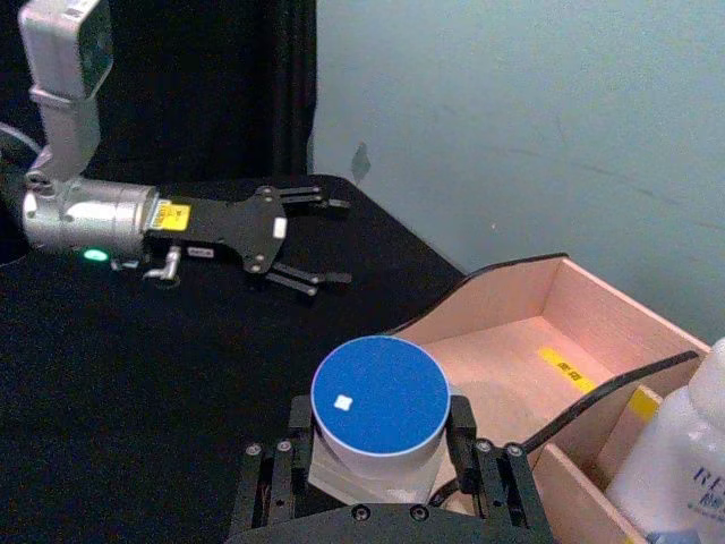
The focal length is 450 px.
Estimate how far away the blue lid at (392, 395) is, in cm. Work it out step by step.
True span ≈ 4.6 cm
Endpoints: (312, 395), (449, 395)
Span in pixels = 449 - 312 = 137 px
Depth = focal length · true span / span in pixels = 450 · 4.6 / 137 = 15.1 cm
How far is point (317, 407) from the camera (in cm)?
14.8
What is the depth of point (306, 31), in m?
0.849
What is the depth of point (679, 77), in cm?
32.7
